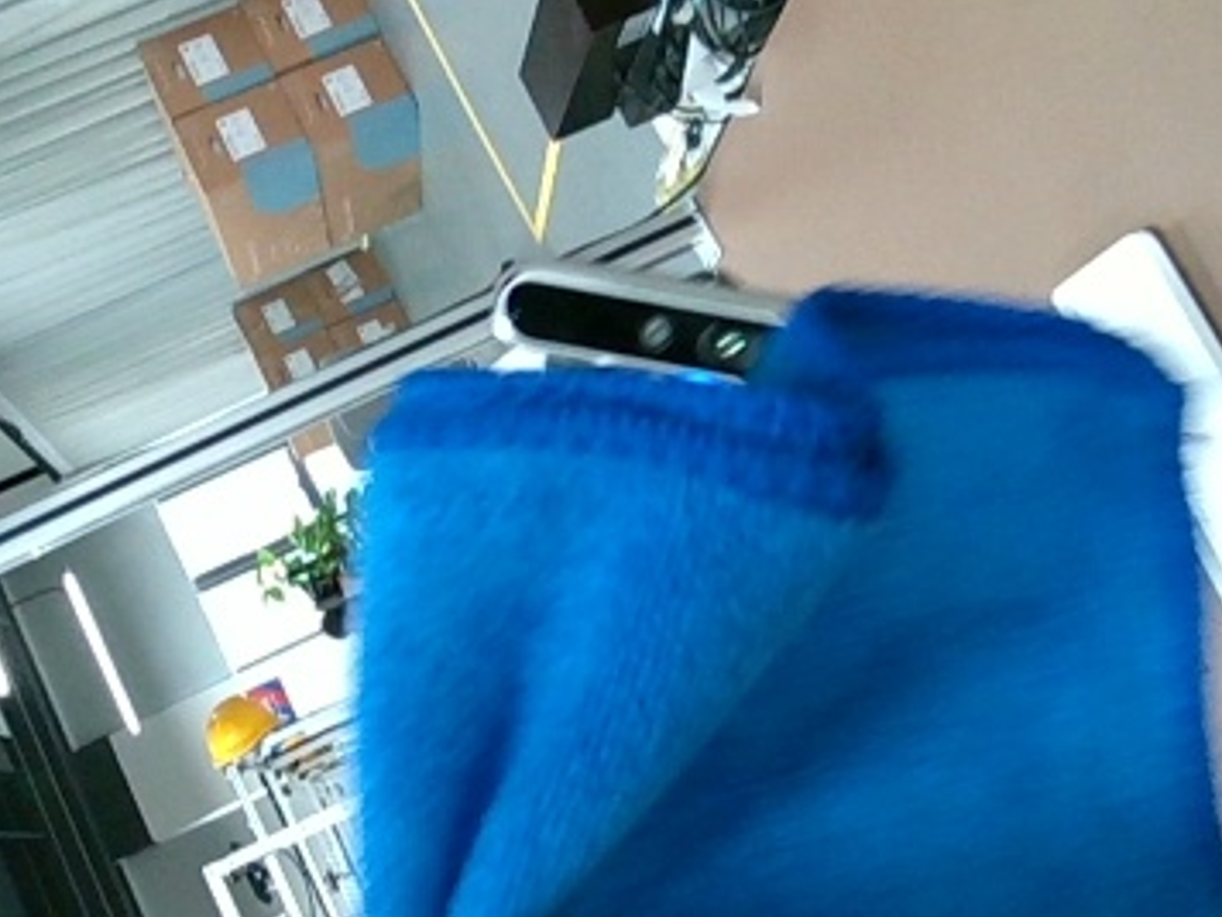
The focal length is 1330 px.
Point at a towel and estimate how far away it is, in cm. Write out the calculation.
Location: (784, 695)
Edges: (361, 839), (1211, 792)
Apparent size = sqrt((1211 - 361)**2 + (839 - 792)**2) = 851 px
Real size ~ 10.1 cm
Distance = focal length * real size / apparent size = 1330 * 10.1 / 851 = 15.8 cm
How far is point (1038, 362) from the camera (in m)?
0.158
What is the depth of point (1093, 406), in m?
0.158
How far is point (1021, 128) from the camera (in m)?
0.831
